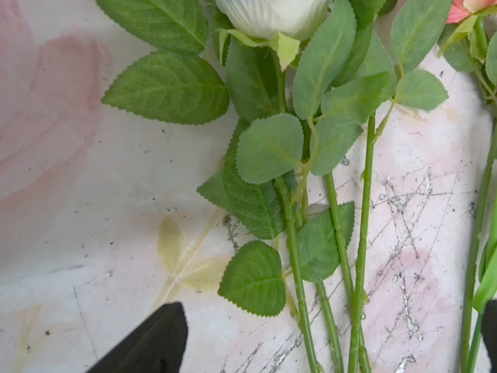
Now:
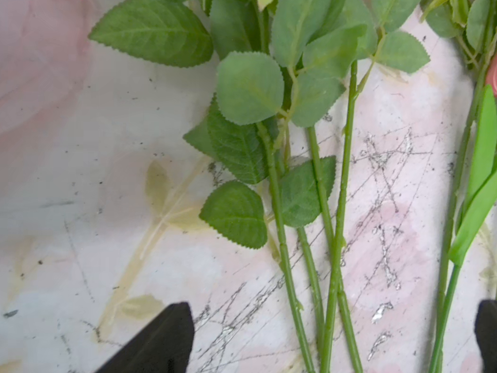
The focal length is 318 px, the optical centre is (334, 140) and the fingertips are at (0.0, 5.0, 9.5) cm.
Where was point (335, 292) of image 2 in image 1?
[356, 349]
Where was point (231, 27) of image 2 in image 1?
[247, 75]
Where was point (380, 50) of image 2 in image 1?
[399, 91]
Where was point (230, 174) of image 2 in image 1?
[246, 228]
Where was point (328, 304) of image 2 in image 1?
[349, 362]
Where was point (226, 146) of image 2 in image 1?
[242, 201]
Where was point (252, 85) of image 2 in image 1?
[273, 145]
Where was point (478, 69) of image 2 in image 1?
out of view
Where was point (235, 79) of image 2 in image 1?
[256, 142]
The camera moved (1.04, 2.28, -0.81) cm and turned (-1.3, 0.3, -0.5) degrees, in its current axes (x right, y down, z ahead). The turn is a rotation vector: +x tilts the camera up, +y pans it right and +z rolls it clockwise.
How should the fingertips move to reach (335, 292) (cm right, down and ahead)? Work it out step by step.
Same point in image 1: (356, 349)
Lens distortion: small
Without the rotation = (356, 349) rotated by (1.3, -0.3, 0.5) degrees = (352, 339)
Parallax in y = 339 - 292 = 47 px
Pixels from centre = 339 - 140 = 199 px
Depth = (focal length * move down - pixels from centre * move ahead) / parallax = (318 * 2.28 - 199 * (-0.81)) / 47 = (725.04 - (-161.19)) / 47 = 886.23 / 47 = 18.9 cm
Right of the camera ≈ 0.0 cm
Down from the camera ≈ 8.5 cm
Offset = (right, down, depth) - fingertips = (0.0, 8.5, 18.9) - (0.0, 5.0, 9.5) = (0.0, 3.5, 9.4) cm
Between the fingers? no
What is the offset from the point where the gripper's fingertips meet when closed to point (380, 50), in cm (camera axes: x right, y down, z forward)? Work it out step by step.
Same point in image 1: (399, 91)
Lens distortion: small, but non-square pixels can throw off triangulation
Depth ≈ 21.3 cm
Right of the camera ≈ 3.1 cm
Down from the camera ≈ -5.7 cm
Offset = (right, down, depth) - fingertips = (3.1, -5.7, 21.3) - (0.0, 5.0, 9.5) = (3.1, -10.7, 11.8) cm
Between the fingers? no
